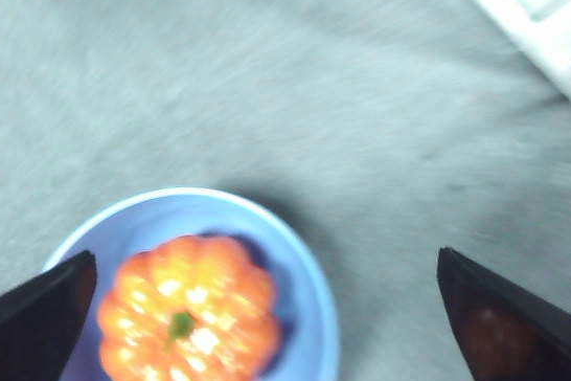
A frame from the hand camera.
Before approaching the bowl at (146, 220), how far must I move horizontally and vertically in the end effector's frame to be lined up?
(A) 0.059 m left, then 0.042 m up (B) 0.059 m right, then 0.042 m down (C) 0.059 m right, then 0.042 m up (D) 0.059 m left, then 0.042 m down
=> D
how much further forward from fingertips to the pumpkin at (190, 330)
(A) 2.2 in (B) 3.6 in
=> A
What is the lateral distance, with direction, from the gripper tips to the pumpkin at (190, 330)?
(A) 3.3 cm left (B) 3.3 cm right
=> A
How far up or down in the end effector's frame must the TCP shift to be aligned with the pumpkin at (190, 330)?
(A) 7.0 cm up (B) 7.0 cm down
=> B
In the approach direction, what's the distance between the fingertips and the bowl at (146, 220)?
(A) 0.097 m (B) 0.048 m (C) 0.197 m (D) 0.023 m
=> A
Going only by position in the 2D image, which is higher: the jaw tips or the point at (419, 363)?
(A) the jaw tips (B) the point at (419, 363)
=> A
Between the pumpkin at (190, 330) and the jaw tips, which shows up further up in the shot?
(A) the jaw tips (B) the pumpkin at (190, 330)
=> A
